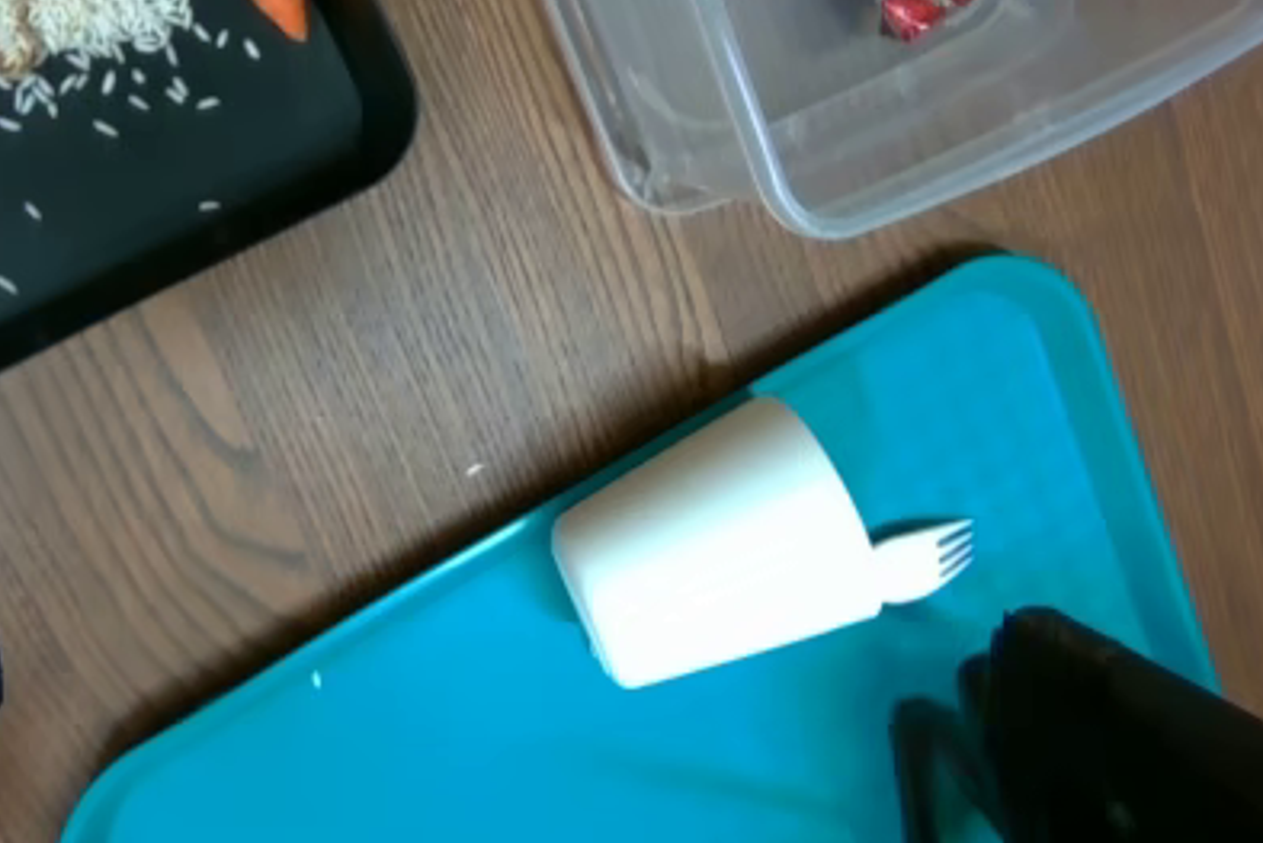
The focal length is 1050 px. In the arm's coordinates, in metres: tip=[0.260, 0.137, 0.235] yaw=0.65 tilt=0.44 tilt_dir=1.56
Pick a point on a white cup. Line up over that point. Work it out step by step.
White cup: pixel (716, 559)
Where the gripper would land: (274, 302)
Error right in the picture: about 0.128 m
Error up in the picture: about -0.076 m
Picture right, in the arm's axes = (cos(yaw), sin(yaw)) = (cos(0.65), sin(0.65)) = (0.796, 0.605)
Picture up, in the arm's axes = (-sin(yaw), cos(yaw)) = (-0.605, 0.796)
Move = error right * picture right + error up * picture up = 0.128 * (0.796, 0.605) + (-0.076) * (-0.605, 0.796) = (0.148, 0.017) m
Target = tip + move = (0.260, 0.137) + (0.148, 0.017) = (0.408, 0.154) m
Distance to move = sqrt(0.148^2 + 0.017^2) = 0.149 m
Lined up before moving (within 0.02 m)? 0.149 >= 0.02, so no
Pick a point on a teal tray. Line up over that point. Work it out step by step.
Teal tray: pixel (437, 735)
Where the gripper would land: (274, 302)
Error right in the picture: about 0.052 m
Error up in the picture: about -0.153 m
Picture right, in the arm's axes = (cos(yaw), sin(yaw)) = (cos(0.65), sin(0.65)) = (0.796, 0.605)
Picture up, in the arm's axes = (-sin(yaw), cos(yaw)) = (-0.605, 0.796)
Move = error right * picture right + error up * picture up = 0.052 * (0.796, 0.605) + (-0.153) * (-0.605, 0.796) = (0.134, -0.090) m
Target = tip + move = (0.260, 0.137) + (0.134, -0.090) = (0.394, 0.047) m
Distance to move = sqrt(0.134^2 + (-0.090)^2) = 0.161 m
Lined up before moving (within 0.02 m)? 0.161 >= 0.02, so no
